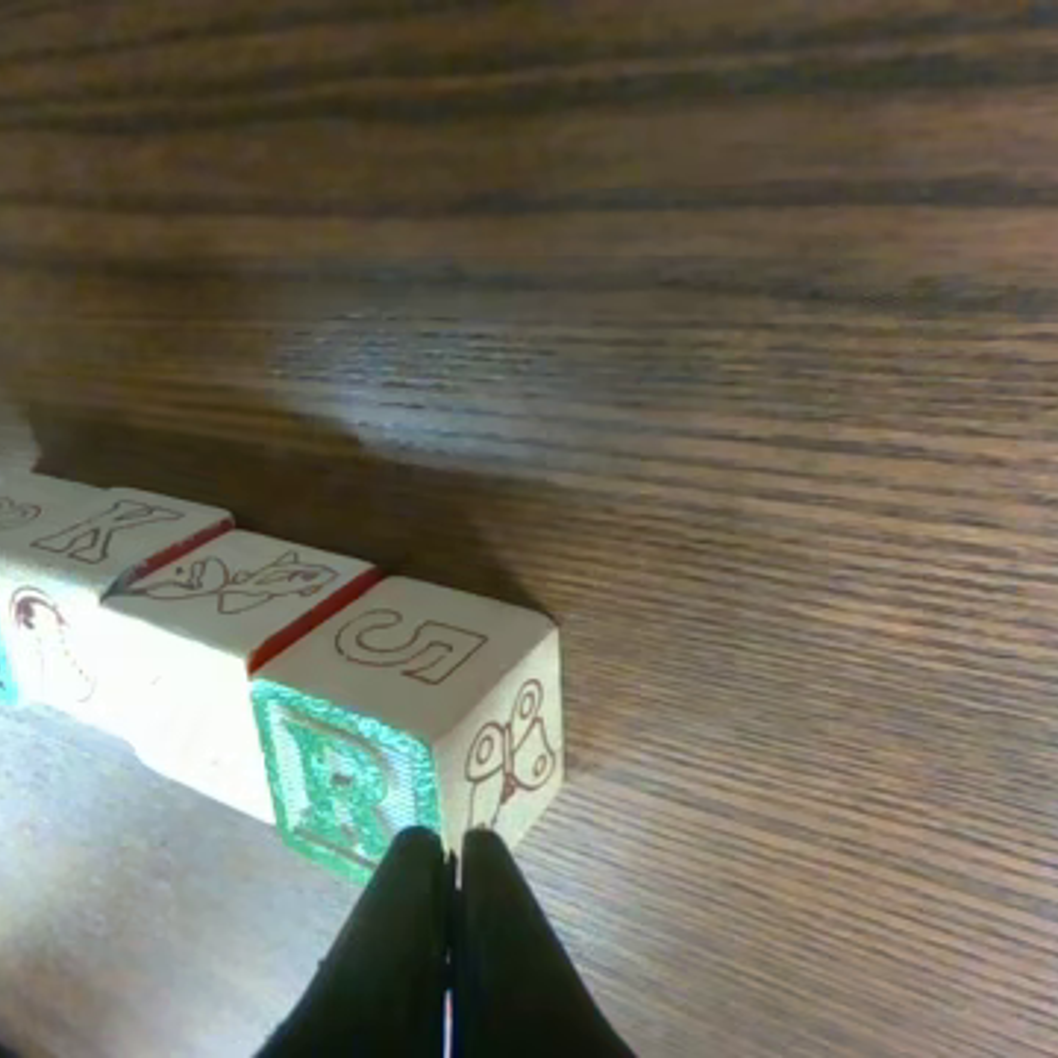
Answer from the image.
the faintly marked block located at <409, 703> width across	40 millimetres
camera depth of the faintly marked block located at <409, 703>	114 millimetres
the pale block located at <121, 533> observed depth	154 millimetres
